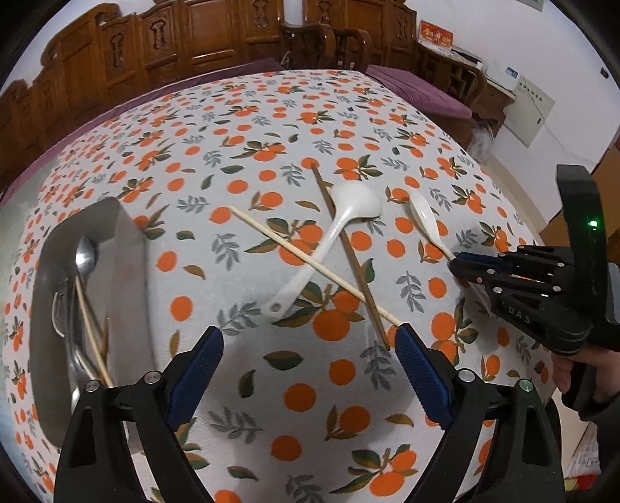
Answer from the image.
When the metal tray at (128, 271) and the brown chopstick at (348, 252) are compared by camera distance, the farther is the brown chopstick.
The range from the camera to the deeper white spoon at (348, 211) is 20.9 cm.
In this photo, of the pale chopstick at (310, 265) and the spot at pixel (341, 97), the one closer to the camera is the pale chopstick at (310, 265).
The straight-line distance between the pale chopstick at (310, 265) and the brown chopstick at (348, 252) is 3.7 cm.
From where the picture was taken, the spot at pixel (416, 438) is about 13.2 cm away.
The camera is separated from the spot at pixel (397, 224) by 22.7 cm.
